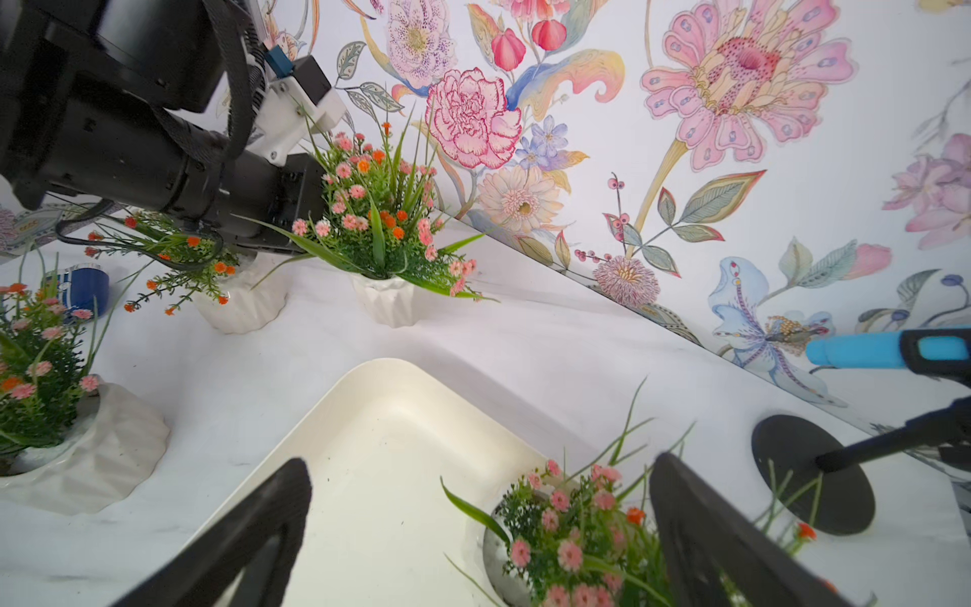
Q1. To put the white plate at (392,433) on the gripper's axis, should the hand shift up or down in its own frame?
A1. In gripper coordinates, the vertical direction toward the white plate at (392,433) is down.

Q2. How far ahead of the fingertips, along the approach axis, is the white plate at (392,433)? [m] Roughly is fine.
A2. About 0.20m.

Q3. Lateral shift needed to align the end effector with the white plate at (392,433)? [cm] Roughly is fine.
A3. Roughly 9cm to the left for the white plate at (392,433).

